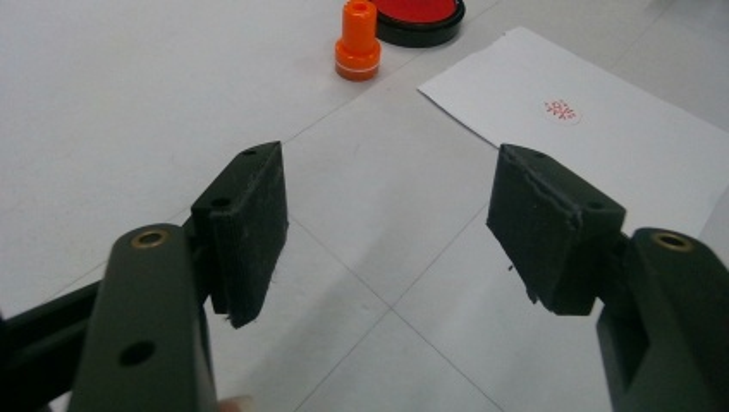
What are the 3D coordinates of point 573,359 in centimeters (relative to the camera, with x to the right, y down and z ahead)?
(7.6, 5.6, 13.4)

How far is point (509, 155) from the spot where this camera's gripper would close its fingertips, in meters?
0.037

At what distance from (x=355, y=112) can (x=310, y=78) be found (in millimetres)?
37

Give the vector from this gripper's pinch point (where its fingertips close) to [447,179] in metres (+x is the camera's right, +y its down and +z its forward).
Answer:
(0.035, -0.008, 0.069)

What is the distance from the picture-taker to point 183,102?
0.194 meters

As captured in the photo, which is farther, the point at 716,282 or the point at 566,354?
the point at 566,354

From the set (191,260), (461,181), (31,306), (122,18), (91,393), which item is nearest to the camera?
(91,393)

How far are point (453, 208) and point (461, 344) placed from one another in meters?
0.059

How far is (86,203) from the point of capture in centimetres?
15.7

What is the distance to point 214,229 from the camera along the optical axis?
0.075m

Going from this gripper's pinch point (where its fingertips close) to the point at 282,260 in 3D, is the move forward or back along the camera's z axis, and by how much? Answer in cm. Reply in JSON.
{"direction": "forward", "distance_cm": 4.1}

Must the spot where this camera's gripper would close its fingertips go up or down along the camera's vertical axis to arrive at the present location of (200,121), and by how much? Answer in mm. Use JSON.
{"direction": "up", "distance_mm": 38}

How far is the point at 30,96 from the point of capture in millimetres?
189

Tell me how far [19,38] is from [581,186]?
11.67 inches

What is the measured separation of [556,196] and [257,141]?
0.461ft

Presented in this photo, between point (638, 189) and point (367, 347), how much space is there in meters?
0.153

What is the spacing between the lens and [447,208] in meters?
0.167

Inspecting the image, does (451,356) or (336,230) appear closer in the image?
(451,356)

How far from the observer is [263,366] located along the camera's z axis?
4.95 inches

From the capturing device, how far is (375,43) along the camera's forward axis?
0.680 feet

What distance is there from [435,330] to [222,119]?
14.3 centimetres

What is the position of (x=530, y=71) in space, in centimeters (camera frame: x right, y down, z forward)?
(10.1, -8.3, 22.7)

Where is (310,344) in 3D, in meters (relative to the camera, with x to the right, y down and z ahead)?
(-0.019, 0.049, 0.131)

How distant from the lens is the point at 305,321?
0.444 feet

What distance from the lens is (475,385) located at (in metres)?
0.127

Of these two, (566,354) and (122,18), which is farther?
(122,18)

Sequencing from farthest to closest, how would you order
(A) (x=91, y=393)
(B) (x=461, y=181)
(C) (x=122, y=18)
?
(C) (x=122, y=18)
(B) (x=461, y=181)
(A) (x=91, y=393)
